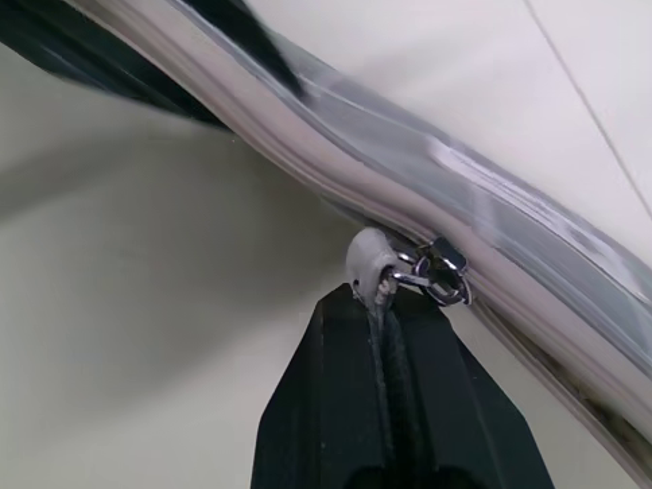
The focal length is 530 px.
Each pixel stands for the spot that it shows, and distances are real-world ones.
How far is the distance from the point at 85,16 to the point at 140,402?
85 mm

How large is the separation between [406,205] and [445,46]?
0.519 feet

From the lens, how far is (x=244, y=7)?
0.087 m

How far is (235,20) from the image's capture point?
0.085 m

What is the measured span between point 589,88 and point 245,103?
0.214m

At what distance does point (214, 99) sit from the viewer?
83mm

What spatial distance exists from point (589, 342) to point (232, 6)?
77 mm

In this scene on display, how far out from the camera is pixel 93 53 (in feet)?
0.286

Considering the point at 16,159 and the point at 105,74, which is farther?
the point at 16,159

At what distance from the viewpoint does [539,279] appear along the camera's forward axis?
82 mm

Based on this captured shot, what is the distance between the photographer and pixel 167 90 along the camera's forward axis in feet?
0.293

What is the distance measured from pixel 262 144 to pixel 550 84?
0.628 feet

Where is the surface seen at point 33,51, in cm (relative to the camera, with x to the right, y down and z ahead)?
(-4.9, -3.2, 8.7)

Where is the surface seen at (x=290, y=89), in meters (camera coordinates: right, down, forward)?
(-0.006, -0.025, 0.087)

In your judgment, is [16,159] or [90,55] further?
[16,159]

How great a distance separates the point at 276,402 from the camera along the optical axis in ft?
0.216

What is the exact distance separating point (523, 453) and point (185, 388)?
0.090 m

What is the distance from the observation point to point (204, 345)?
0.136 metres

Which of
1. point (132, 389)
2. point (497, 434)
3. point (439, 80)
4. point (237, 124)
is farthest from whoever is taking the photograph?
point (439, 80)

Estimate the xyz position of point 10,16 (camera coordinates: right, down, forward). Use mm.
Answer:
(-52, -37, 85)

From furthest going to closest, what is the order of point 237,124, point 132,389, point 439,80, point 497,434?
point 439,80 → point 132,389 → point 237,124 → point 497,434

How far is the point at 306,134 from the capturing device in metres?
0.085
